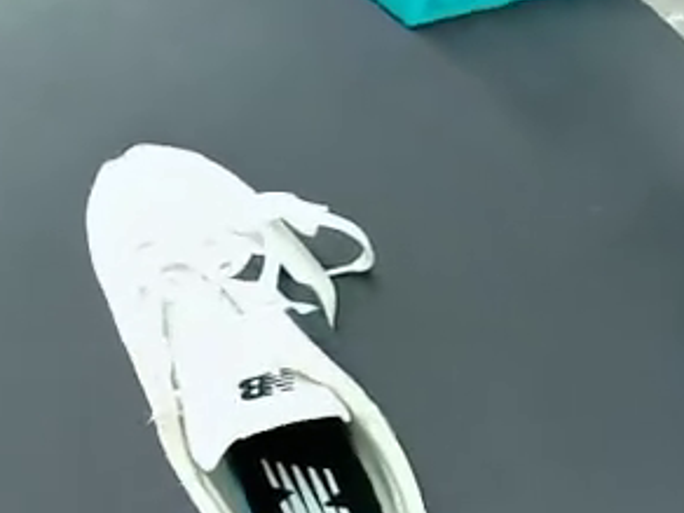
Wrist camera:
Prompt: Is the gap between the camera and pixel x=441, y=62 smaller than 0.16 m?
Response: No

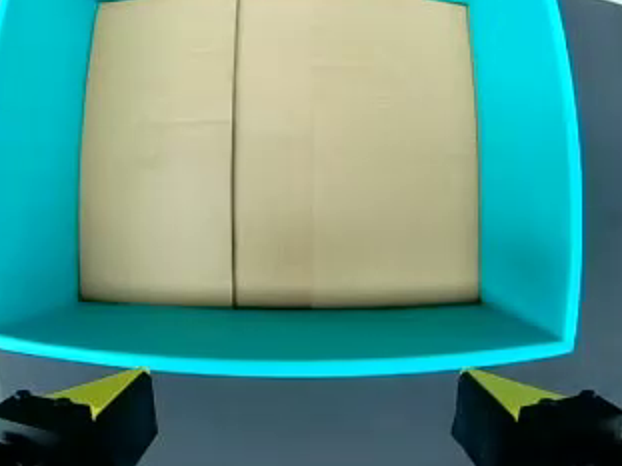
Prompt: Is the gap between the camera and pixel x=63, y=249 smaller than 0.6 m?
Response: Yes

